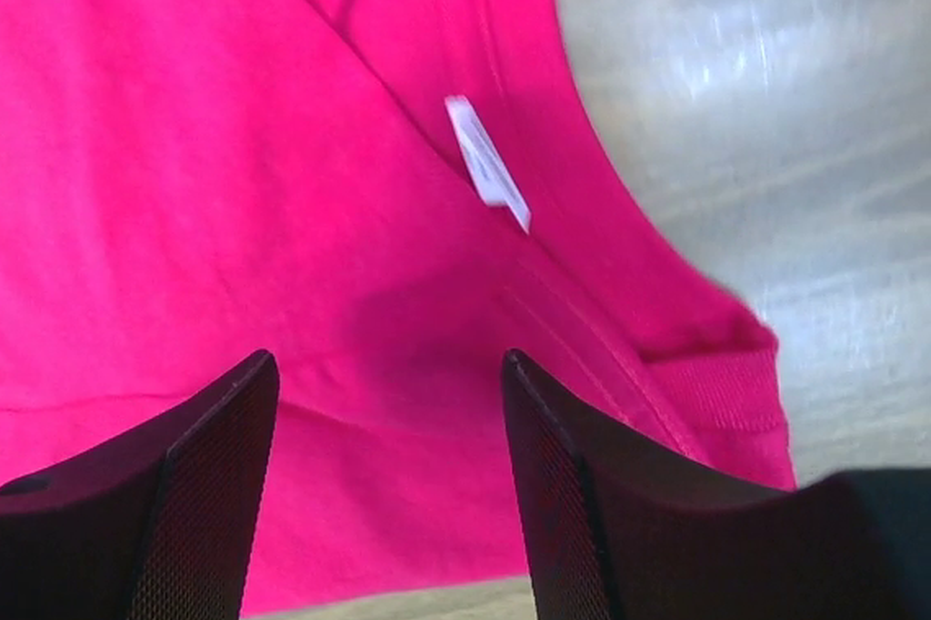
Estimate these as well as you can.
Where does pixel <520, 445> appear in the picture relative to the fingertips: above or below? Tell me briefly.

In the picture, pixel <520, 445> is below the fingertips.

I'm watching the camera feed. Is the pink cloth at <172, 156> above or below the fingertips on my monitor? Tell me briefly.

The pink cloth at <172, 156> appears above the fingertips in the image.

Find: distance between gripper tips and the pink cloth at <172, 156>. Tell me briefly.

The separation between the fingertips and the pink cloth at <172, 156> measures 0.090m.

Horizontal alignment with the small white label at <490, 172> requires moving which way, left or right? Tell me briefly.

To grasp the small white label at <490, 172>, the jaws have to slide right.

